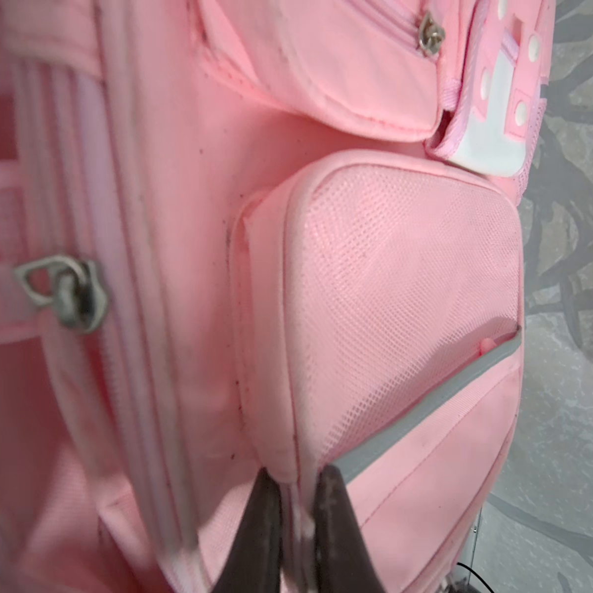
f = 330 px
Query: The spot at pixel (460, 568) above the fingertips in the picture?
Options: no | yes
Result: no
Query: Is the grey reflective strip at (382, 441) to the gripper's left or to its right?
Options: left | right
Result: right
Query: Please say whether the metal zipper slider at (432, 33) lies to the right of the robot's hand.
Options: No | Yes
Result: Yes
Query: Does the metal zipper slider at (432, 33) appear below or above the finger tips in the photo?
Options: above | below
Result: above
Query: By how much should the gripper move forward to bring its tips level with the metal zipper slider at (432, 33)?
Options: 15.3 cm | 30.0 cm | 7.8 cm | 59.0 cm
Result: 7.8 cm
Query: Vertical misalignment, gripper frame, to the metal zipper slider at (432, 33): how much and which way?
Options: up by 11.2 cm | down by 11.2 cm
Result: up by 11.2 cm
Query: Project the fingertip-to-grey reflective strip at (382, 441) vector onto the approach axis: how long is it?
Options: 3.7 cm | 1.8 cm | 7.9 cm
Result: 1.8 cm
